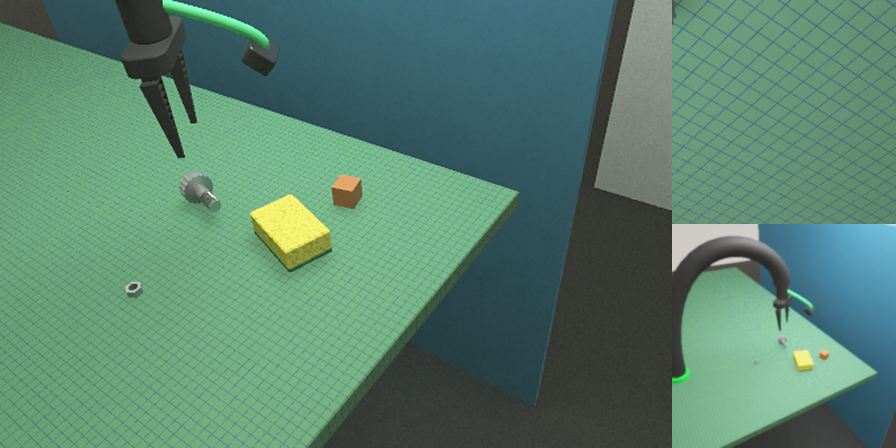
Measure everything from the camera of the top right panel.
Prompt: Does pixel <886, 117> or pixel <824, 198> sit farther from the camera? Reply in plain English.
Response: Of the pair pixel <886, 117> and pixel <824, 198>, the one farther out is pixel <824, 198>.

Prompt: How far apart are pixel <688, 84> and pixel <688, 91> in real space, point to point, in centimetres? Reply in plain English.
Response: Measured in 3D, the distance from pixel <688, 84> to pixel <688, 91> is 0.6 cm.

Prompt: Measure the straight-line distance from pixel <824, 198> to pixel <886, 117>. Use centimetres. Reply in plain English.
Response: The real-world distance between pixel <824, 198> and pixel <886, 117> is approximately 9.0 cm.

